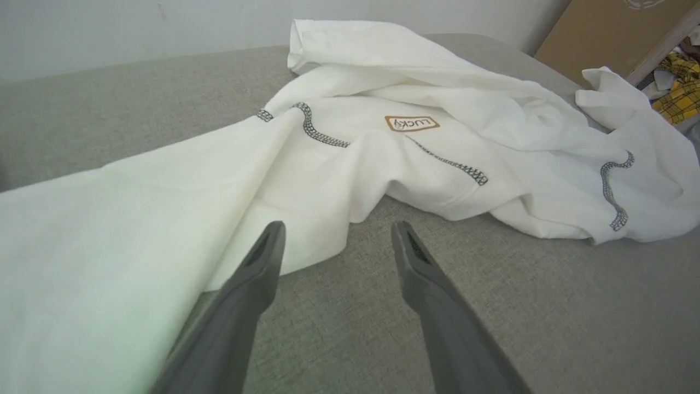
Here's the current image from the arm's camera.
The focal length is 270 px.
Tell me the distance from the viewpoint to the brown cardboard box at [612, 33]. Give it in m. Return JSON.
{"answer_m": 0.73}

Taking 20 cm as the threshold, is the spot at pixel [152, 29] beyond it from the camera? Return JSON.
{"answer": true}

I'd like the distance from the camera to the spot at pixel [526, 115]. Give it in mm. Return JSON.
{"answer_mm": 218}

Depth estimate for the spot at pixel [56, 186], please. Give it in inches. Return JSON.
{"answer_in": 5}

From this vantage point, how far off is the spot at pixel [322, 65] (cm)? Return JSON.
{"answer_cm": 19}

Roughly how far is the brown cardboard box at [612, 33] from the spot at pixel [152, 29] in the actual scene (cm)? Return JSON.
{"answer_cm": 114}

